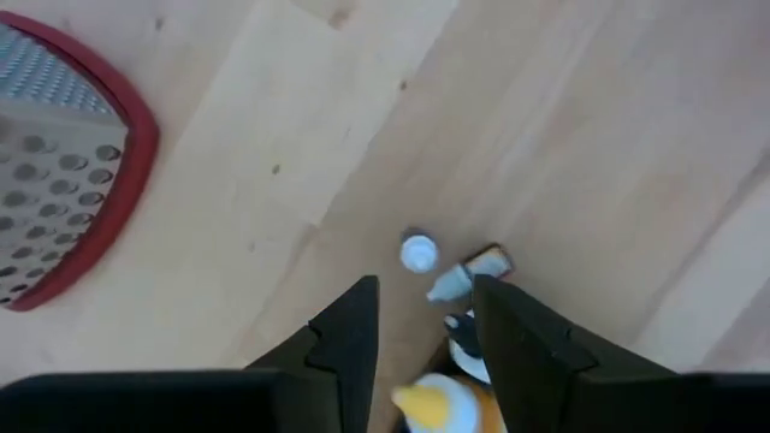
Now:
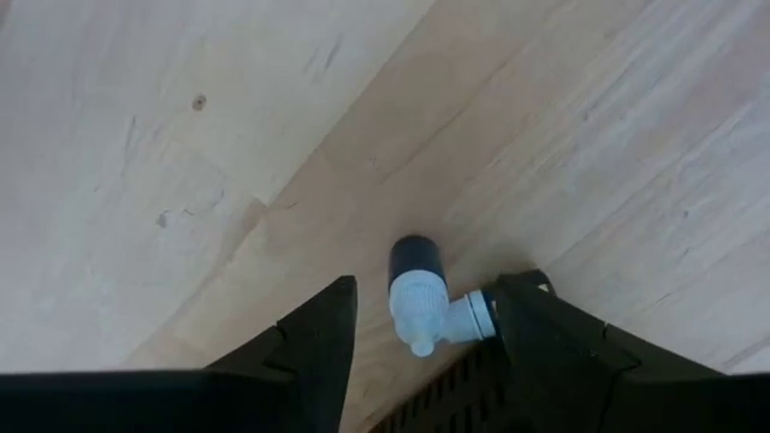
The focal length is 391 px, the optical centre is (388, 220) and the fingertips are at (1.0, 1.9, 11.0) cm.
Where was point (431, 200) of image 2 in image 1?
[418, 204]
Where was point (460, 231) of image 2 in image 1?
[440, 223]
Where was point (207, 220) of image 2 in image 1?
[280, 242]
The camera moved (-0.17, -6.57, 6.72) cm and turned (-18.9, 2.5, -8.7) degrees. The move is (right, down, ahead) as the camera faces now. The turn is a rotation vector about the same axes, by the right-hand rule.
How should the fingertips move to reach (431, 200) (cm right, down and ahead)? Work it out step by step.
In image 1: (418, 204)
Lens distortion: small
With the camera's turn undone = (418, 204) rotated by (18.9, -2.5, 8.7) degrees = (415, 73)
Parallax in y = 73 - 200 = -127 px
Pixels from centre = 73 - 220 = -147 px
Depth = (focal length × move down - pixels from centre × move ahead) / parallax = (391 × (-6.57) - (-147) × 6.72) / (-127) = (-2568.87 - (-987.84)) / (-127) = -1581.03 / (-127) = 12.4 cm
Right of the camera = (x - centre x) × depth / focal length = (431 - 388) × 12.4 / 391 = 1.4 cm
Down from the camera = (y - centre y) × depth / focal length = (200 - 220) × 12.4 / 391 = -0.6 cm
Offset = (right, down, depth) - fingertips = (1.4, -0.6, 12.4) - (1.0, 1.9, 11.0) = (0.4, -2.5, 1.4) cm
Between the fingers? no
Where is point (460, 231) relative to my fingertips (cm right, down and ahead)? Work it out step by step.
In image 1: (440, 223)
Lens distortion: small
With the camera's turn undone = (440, 223) rotated by (18.9, -2.5, 8.7) degrees = (434, 97)
Parallax in y = 97 - 231 = -134 px
Pixels from centre = 97 - 220 = -123 px
Depth = (focal length × move down - pixels from centre × move ahead) / parallax = (391 × (-6.57) - (-123) × 6.72) / (-134) = (-2568.87 - (-826.56)) / (-134) = -1742.31 / (-134) = 13.0 cm
Right of the camera = (x - centre x) × depth / focal length = (460 - 388) × 13.0 / 391 = 2.4 cm
Down from the camera = (y - centre y) × depth / focal length = (231 - 220) × 13.0 / 391 = 0.4 cm
Offset = (right, down, depth) - fingertips = (2.4, 0.4, 13.0) - (1.0, 1.9, 11.0) = (1.4, -1.5, 2.0) cm
Between the fingers? no
